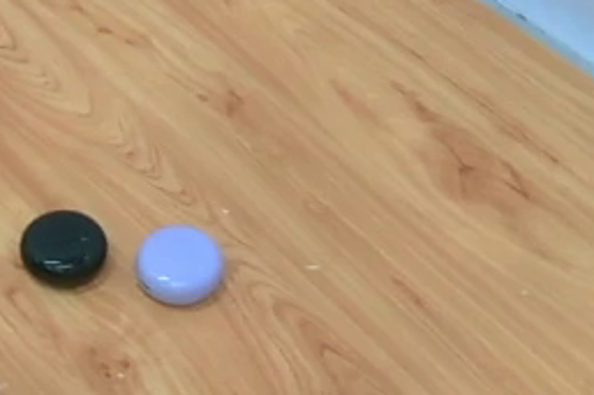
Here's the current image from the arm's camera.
1. Suppose the picture is shown in a mirror. Does the black disc then appear on the left?
No.
2. Swinging the camera to the left, is the black disc lost from view later or earlier than the middle of the current shot?
Later.
